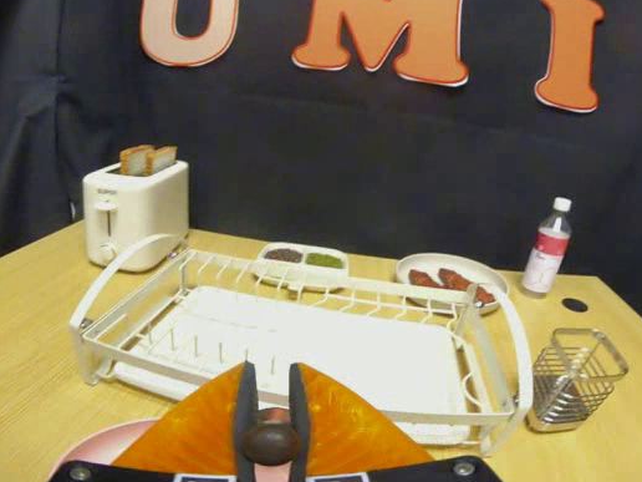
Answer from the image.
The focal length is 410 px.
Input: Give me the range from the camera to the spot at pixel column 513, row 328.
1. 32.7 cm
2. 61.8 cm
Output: 1
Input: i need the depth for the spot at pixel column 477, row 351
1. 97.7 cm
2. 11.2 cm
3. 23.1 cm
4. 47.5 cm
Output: 4
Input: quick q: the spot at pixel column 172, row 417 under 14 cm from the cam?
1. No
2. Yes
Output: 2
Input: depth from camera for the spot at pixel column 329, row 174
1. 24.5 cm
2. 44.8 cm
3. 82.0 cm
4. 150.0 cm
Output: 3
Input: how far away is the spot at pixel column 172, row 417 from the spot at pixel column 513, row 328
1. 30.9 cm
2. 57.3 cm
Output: 1
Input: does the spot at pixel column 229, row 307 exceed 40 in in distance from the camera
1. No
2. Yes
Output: 1
